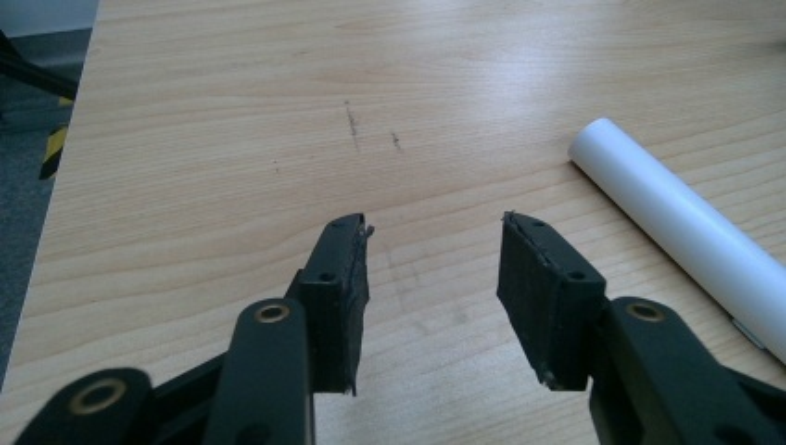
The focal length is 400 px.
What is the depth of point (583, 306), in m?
0.074
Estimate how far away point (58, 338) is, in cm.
15.4
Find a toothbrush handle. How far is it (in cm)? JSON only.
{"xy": [684, 230], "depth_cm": 16.6}
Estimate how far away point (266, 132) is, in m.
0.221
